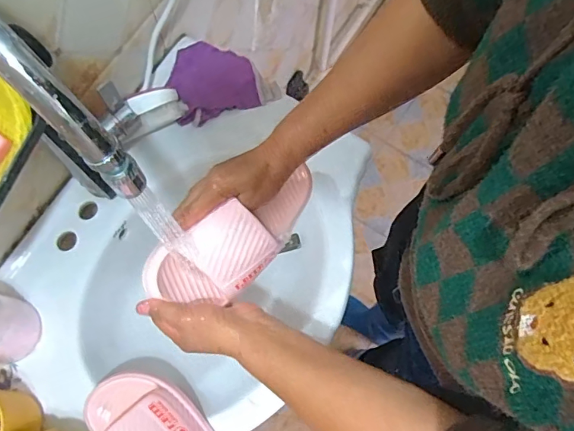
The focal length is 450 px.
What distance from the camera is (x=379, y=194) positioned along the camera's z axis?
1555 millimetres

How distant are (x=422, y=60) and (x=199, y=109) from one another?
0.329 metres

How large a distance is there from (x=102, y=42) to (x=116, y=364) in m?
0.421

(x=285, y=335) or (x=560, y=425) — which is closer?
(x=560, y=425)

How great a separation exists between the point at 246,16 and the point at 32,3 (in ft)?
1.607

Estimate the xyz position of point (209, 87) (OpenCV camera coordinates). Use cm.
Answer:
(-11.2, -18.0, 66.9)

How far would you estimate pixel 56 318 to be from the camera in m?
0.566

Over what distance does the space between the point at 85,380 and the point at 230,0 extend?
65.1 cm

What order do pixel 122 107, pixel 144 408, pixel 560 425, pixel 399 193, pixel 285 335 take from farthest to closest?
pixel 399 193, pixel 122 107, pixel 144 408, pixel 285 335, pixel 560 425

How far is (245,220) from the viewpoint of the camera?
0.469 m

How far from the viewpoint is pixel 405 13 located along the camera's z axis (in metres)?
0.419

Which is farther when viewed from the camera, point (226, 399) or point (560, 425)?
point (226, 399)

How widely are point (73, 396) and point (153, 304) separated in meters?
0.204

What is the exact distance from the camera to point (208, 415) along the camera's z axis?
21.23 inches

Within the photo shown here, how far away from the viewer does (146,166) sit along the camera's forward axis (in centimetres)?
63.4

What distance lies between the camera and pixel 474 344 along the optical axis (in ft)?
0.757

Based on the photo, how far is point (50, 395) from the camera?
20.97 inches

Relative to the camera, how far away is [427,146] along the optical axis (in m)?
1.599

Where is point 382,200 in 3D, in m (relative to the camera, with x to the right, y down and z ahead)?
(0.324, -0.045, 1.553)

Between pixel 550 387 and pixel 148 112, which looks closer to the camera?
pixel 550 387

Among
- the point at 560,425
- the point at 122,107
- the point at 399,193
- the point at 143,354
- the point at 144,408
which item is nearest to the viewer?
the point at 560,425

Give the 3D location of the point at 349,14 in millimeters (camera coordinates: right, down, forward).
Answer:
(190, -612, 1477)

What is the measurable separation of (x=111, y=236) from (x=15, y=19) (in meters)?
0.271
